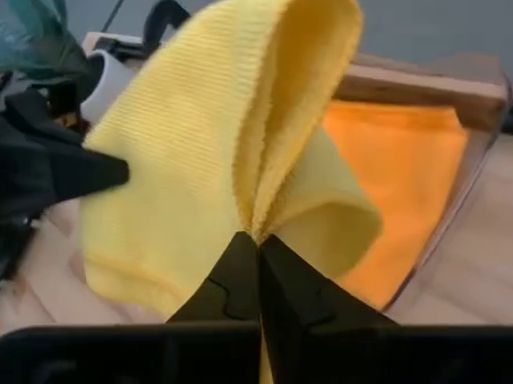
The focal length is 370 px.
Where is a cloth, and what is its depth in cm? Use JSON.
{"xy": [401, 143], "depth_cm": 28.8}
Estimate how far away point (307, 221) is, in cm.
11.8
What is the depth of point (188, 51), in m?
0.126
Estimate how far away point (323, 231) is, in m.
0.125
